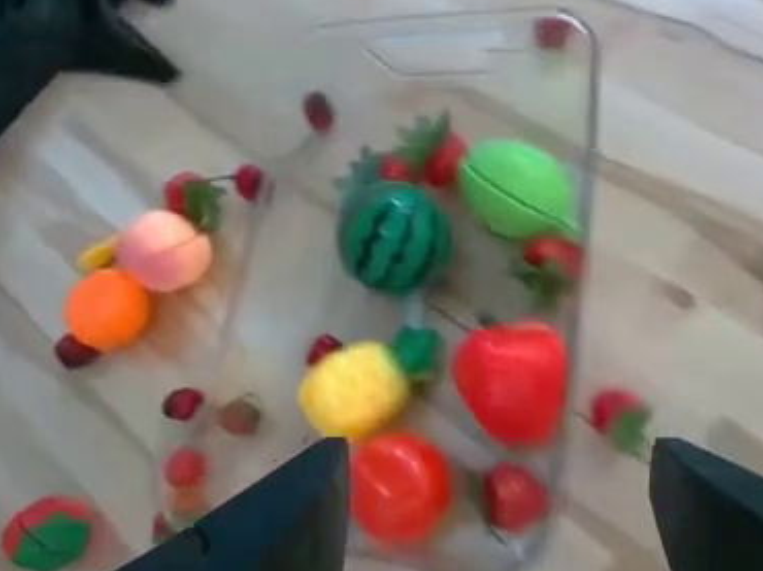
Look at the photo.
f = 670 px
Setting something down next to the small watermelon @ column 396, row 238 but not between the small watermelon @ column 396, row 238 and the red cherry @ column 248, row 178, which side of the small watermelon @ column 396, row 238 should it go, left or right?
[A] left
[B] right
B
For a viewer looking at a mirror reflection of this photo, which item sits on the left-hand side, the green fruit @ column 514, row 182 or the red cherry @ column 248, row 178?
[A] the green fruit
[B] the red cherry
A
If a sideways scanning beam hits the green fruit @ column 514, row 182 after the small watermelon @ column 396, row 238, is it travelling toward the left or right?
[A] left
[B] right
B
